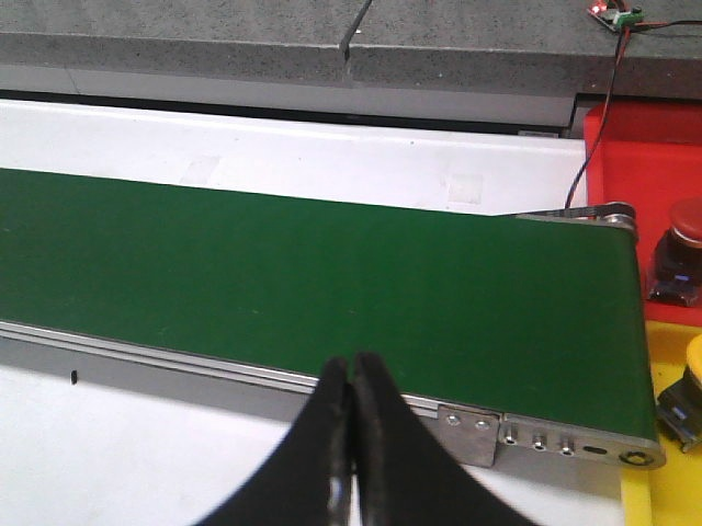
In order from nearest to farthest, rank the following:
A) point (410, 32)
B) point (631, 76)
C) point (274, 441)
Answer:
point (274, 441)
point (631, 76)
point (410, 32)

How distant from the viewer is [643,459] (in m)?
0.28

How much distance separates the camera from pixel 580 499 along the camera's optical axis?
0.32 metres

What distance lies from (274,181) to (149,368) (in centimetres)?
22.5

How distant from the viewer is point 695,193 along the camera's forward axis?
47.2 cm

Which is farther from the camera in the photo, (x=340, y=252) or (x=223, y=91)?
(x=223, y=91)

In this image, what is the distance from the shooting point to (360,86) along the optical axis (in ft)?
1.85

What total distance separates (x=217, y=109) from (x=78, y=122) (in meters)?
0.17

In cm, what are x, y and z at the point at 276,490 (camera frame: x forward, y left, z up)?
(6.7, 0.9, -3.0)

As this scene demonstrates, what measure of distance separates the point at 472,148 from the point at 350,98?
0.465 feet

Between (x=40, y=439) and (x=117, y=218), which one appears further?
(x=117, y=218)

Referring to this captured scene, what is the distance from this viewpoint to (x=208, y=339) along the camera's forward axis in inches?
13.46

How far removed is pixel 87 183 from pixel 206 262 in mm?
159

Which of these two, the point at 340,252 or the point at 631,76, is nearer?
the point at 340,252

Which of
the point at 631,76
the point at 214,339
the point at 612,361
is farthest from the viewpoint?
the point at 631,76

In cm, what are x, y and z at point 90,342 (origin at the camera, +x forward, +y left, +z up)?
(35.6, 16.8, -6.0)

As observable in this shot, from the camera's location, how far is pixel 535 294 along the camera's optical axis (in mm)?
337

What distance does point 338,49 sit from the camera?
1.723 feet

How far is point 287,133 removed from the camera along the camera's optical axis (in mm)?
604

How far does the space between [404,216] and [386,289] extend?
0.07 m

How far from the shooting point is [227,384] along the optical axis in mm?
400

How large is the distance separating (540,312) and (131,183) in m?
0.34

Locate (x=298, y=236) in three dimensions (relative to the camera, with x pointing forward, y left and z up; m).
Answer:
(0.394, 0.036, 0.010)
